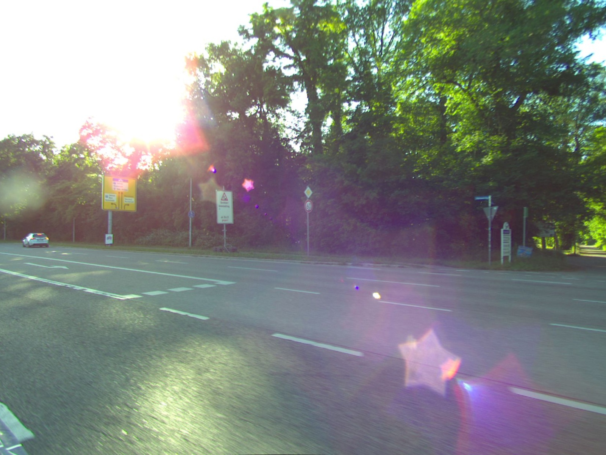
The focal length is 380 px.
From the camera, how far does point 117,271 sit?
14.8m

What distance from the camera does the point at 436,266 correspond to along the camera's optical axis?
1818 cm

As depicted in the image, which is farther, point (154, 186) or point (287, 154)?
point (154, 186)

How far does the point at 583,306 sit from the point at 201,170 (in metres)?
29.6

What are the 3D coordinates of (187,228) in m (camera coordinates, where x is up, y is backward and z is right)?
(-0.13, -35.33, -11.01)

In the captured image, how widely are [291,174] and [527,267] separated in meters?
17.6

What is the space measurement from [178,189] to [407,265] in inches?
1108

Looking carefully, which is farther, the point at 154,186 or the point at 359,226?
the point at 154,186

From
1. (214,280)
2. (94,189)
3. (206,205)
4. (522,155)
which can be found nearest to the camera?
(214,280)

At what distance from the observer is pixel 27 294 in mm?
9155

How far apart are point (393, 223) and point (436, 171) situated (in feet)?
13.3

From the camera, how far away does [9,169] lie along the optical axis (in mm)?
60291

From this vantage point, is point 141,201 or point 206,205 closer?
point 206,205

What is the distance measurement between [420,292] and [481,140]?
18.9 metres

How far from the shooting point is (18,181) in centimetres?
5743

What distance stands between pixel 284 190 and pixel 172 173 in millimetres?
11633

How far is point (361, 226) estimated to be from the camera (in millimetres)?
21756

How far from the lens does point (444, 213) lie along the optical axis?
20.5 meters

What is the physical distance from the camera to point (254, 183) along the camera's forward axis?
3049 cm

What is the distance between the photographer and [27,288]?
1017 centimetres

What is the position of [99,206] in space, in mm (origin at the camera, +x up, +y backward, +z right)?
(2201, -39914, -22186)

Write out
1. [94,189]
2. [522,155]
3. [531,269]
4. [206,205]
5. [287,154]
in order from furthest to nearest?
[94,189]
[206,205]
[287,154]
[522,155]
[531,269]

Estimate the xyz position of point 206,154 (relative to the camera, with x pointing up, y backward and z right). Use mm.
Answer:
(4957, -26291, -6832)
